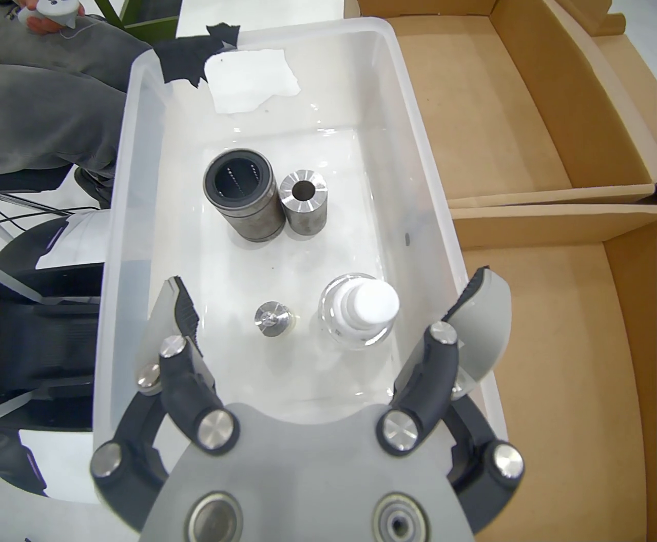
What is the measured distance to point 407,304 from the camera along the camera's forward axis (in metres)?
0.198

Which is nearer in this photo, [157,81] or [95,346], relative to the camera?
[157,81]

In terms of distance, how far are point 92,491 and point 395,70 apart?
744 millimetres

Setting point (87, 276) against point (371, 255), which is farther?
point (87, 276)

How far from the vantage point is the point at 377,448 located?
0.179 ft

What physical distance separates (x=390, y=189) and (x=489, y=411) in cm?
16.6

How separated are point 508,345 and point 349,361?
5.51 inches

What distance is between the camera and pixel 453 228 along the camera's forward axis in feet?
0.434

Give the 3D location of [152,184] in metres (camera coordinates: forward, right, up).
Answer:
(0.180, -0.127, 0.057)

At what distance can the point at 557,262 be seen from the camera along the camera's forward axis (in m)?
0.220

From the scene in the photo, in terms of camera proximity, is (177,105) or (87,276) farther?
(87,276)

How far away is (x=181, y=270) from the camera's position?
0.230 m

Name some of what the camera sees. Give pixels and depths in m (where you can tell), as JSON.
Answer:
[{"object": "small clear bottle", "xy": [362, 308]}, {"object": "black linear bearing", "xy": [241, 195]}, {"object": "steel bushing", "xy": [304, 200], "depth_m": 0.209}, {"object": "small steel stud", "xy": [272, 317], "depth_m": 0.172}]

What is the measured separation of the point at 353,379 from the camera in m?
0.207

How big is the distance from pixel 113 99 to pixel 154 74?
339 mm

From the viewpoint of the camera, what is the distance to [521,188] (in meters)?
0.241

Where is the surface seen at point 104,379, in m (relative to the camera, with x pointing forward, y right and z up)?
(0.117, -0.109, -0.060)

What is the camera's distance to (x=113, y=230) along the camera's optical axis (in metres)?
0.138
